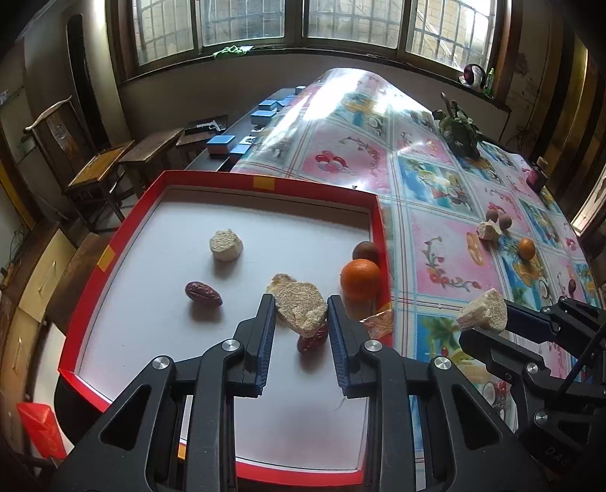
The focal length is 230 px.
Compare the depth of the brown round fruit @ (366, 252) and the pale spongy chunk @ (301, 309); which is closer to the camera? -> the pale spongy chunk
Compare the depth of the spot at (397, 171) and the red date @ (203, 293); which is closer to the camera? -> the red date @ (203, 293)
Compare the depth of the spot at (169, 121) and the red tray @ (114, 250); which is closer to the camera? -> the red tray @ (114, 250)
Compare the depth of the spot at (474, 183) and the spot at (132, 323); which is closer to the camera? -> the spot at (132, 323)
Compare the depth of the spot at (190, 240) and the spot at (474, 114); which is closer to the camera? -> the spot at (190, 240)
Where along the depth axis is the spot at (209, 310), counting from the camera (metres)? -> ~0.175 m
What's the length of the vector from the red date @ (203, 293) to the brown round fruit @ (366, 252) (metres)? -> ~0.139 m
